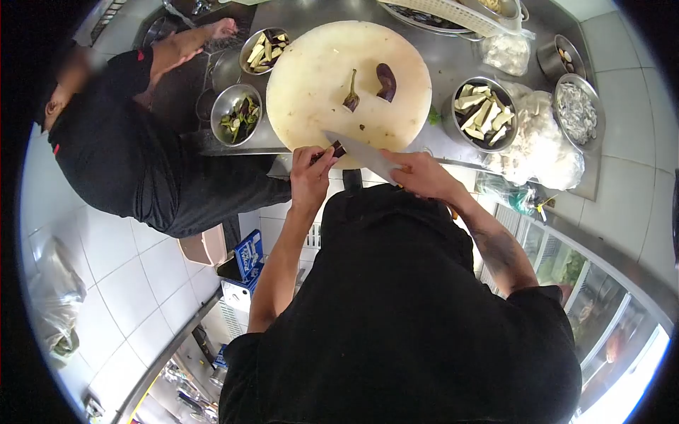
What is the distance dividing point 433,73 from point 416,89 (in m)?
0.150

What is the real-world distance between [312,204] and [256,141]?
1.227ft

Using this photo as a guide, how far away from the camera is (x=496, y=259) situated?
310 mm

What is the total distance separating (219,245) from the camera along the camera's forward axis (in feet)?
3.095

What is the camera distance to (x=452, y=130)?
1.634ft

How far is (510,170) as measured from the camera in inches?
18.56

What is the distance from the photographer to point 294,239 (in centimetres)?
38.3

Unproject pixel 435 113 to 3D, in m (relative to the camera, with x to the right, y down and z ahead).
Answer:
(0.201, -0.268, 0.491)

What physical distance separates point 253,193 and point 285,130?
51.0 cm

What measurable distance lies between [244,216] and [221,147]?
2.478ft

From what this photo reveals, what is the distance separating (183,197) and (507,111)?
0.879 meters

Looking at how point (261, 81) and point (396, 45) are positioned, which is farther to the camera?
point (261, 81)

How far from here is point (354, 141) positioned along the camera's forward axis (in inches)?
17.06

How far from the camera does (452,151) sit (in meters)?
0.519

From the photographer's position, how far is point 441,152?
1.711 feet

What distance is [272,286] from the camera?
14.18 inches

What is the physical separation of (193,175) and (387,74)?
599 mm

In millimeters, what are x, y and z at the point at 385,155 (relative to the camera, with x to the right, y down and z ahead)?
(53, -114, 387)

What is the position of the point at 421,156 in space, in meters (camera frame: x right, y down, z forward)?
(0.111, -0.106, 0.355)
